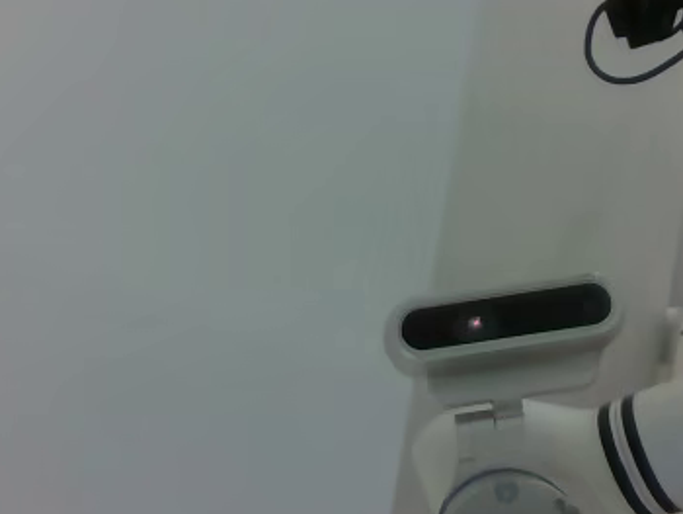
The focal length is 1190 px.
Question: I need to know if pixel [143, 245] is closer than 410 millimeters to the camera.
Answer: no

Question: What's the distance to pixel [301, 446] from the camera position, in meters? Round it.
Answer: 0.85 meters

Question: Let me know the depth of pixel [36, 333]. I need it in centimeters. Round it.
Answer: 85 centimeters

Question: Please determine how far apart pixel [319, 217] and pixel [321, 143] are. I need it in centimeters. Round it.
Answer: 6 centimeters

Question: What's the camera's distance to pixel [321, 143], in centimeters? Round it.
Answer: 87 centimeters

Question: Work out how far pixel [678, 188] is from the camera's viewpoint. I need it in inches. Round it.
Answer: 70 inches

